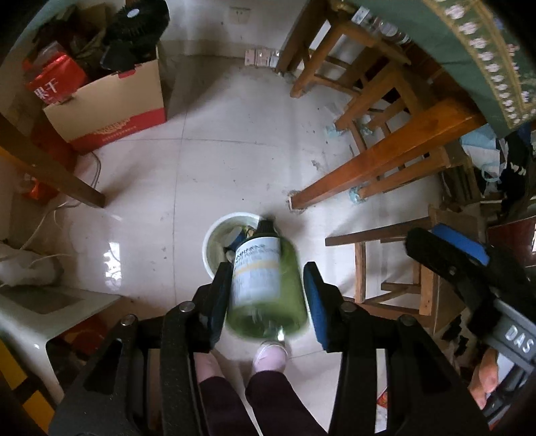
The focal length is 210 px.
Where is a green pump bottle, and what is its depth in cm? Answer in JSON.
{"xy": [264, 288], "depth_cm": 8.2}
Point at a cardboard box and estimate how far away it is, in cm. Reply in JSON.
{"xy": [110, 100], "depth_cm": 36.9}
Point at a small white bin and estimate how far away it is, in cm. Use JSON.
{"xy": [214, 234], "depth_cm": 46.8}
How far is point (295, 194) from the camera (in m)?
0.661
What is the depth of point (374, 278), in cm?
75.2
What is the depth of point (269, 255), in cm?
9.3
